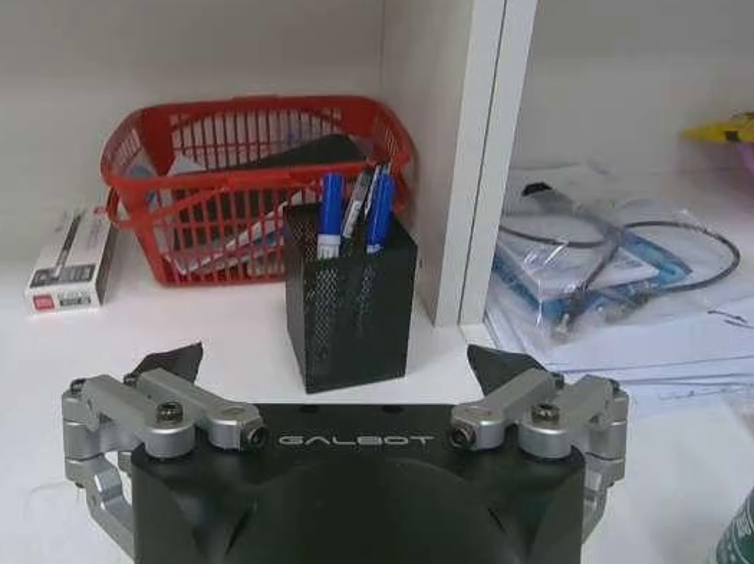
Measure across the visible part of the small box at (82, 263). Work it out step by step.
Physical size ~ 6.2 cm
Edge pixels: (40, 255), (108, 268)
Size in pixels = sqrt((108 - 40)**2 + (268 - 255)**2) = 69 px
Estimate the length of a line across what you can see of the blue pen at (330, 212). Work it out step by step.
Physical size ~ 5.2 cm
Edge pixels: (328, 258), (332, 175)
Size in pixels = sqrt((332 - 328)**2 + (258 - 175)**2) = 83 px
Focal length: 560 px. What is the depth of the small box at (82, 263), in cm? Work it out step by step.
Depth = focal length * physical size / size in pixels = 560 * 6.2 / 69 = 50.3 cm
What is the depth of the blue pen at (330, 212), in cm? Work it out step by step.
Depth = focal length * physical size / size in pixels = 560 * 5.2 / 83 = 35.1 cm
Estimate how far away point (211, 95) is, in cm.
57.1
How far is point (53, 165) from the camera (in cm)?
59.3
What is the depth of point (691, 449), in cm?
33.9
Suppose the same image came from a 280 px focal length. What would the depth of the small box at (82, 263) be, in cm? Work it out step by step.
Depth = focal length * physical size / size in pixels = 280 * 6.2 / 69 = 25.2 cm
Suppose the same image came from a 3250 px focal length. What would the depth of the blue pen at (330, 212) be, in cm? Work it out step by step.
Depth = focal length * physical size / size in pixels = 3250 * 5.2 / 83 = 203.6 cm
